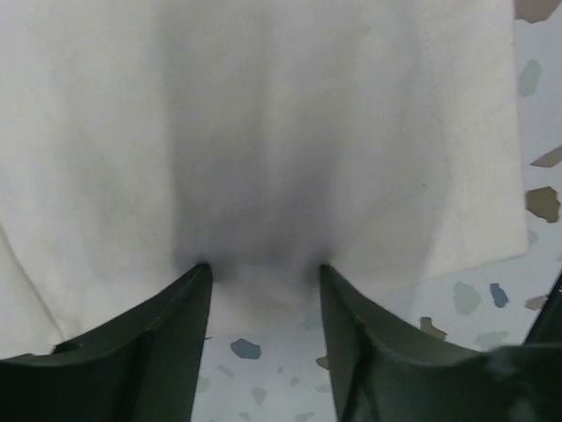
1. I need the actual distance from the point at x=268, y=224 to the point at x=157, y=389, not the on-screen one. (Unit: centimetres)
7.3 cm.
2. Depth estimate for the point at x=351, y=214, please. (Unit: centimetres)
14.0 cm.
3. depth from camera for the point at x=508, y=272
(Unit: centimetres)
15.6 cm.
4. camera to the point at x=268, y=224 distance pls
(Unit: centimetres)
14.1 cm.
